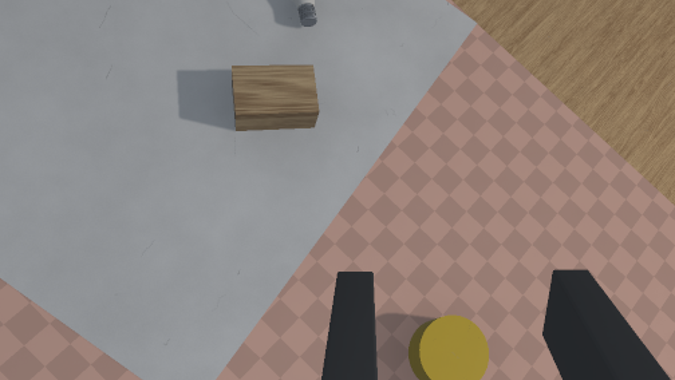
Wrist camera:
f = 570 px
Compared with the bulb located at (304, 0), is the cylinder located at (449, 353) closer to the camera?
Yes

How far away from the viewer does the block located at (275, 97) sit? Reply in plain English.
I'd say 36.8 cm.

Compute the norm of the vector from the block located at (275, 97) to the cylinder located at (449, 353). Reply in plain English.
Approximately 19.3 cm.

how far away is the spot at pixel (502, 345) from the camera in this shot
Reply in plain English.
Maybe 36.7 cm.

Check: the spot at pixel (24, 167) nearer than 20 cm to camera?
No

Tell me by how much the spot at pixel (514, 12) is farther from the camera than the spot at pixel (51, 375). Reply in plain English.
103.6 cm.

